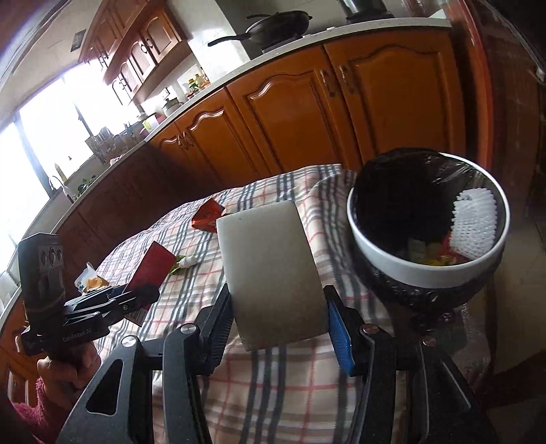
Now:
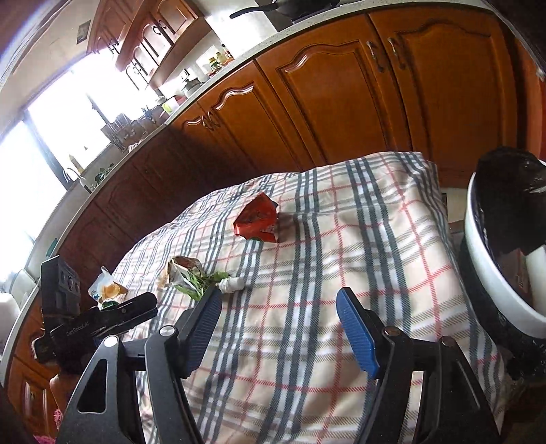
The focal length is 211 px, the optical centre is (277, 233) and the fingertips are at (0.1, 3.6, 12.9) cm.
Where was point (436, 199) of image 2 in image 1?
[339, 196]
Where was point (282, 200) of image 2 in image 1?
[228, 205]
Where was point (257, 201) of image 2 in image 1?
[207, 204]
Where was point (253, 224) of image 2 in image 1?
[203, 220]
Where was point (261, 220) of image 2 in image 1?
[210, 217]
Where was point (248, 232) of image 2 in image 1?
[200, 224]
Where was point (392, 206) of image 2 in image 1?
[299, 203]
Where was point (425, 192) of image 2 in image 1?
[326, 191]
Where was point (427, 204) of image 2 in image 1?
[322, 199]
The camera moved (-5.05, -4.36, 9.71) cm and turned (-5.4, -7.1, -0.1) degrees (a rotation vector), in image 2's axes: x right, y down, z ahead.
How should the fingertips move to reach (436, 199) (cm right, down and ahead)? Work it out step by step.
Match in image 1: (339, 196)
Lens distortion: too large to triangulate
Depth ~ 18.4 cm
Right of the camera ~ 17.9 cm
Down from the camera ~ -3.8 cm
From the fingertips = (right, down, depth) - fingertips = (17.9, -3.8, 18.4) - (0.1, 3.6, 12.9) = (17.8, -7.4, 5.5) cm
Between the fingers? no
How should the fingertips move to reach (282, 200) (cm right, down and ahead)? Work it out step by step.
Match in image 1: (228, 205)
Lens distortion: small
Corrected for the turn = (228, 205) rotated by (5.4, 7.1, 0.1) degrees = (254, 185)
Parallax in x = 254 - 282 = -28 px
Pixels from centre = 254 - 277 = -23 px
Depth = (focal length * move right - pixels from centre * move ahead) / parallax = (211 * (-5.05) - (-23) * 9.71) / (-28) = (-1065.55 - (-223.33)) / (-28) = -842.22 / (-28) = 30.1 cm
Right of the camera = (x - centre x) * depth / focal length = (282 - 277) * 30.1 / 211 = 0.7 cm
Down from the camera = (y - centre y) * depth / focal length = (200 - 233) * 30.1 / 211 = -4.7 cm
From the fingertips = (right, down, depth) - fingertips = (0.7, -4.7, 30.1) - (0.1, 3.6, 12.9) = (0.6, -8.3, 17.2) cm
Between the fingers? no
